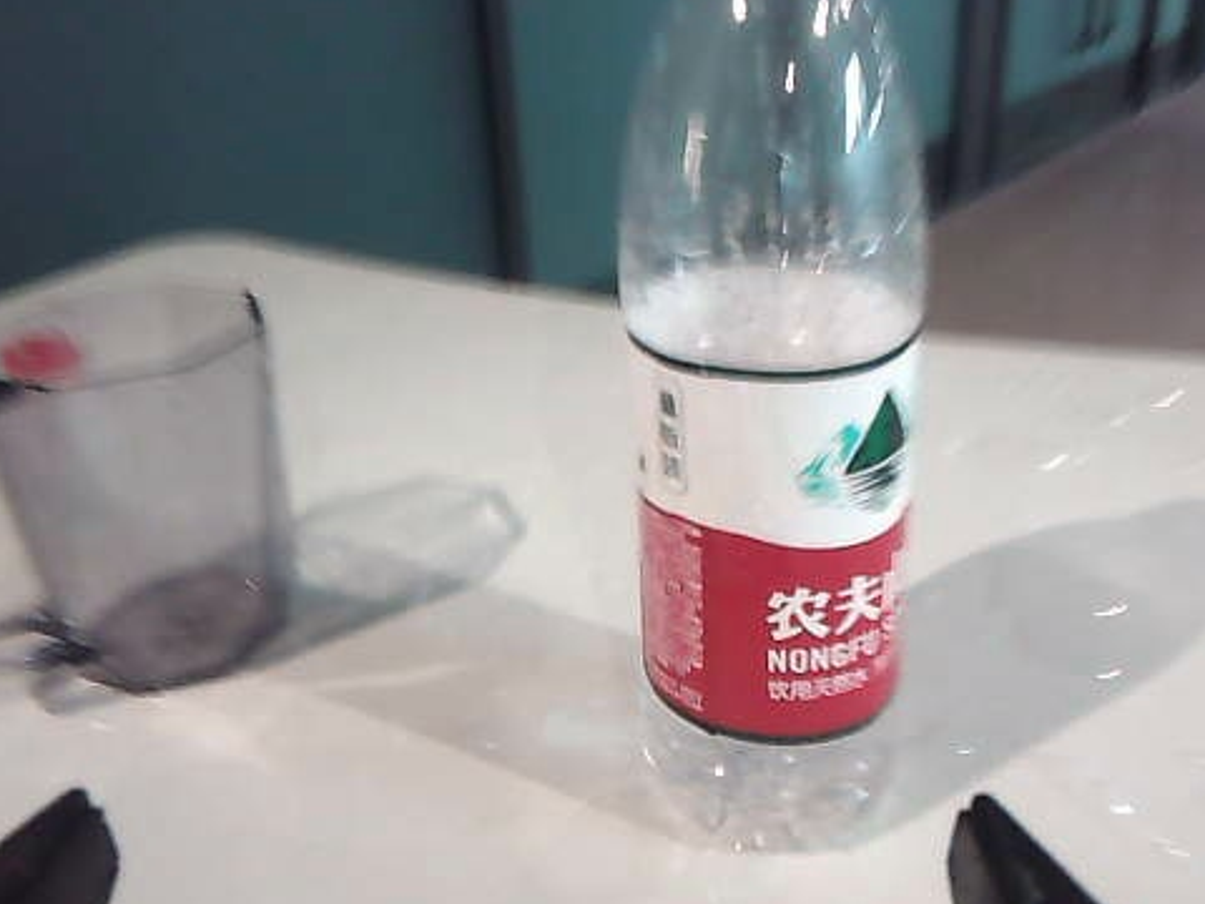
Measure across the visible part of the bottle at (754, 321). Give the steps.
Real span ≈ 5.9 cm
Endpoints: (626, 321), (920, 321)
Span in pixels = 920 − 626 = 294 px
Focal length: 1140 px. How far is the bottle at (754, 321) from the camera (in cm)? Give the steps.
Depth = focal length × real span / span in pixels = 1140 × 5.9 / 294 = 22.9 cm
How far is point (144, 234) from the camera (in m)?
1.546
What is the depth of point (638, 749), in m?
0.305
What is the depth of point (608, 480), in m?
0.442
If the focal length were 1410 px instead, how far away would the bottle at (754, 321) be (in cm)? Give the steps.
Depth = focal length × real span / span in pixels = 1410 × 5.9 / 294 = 28.3 cm
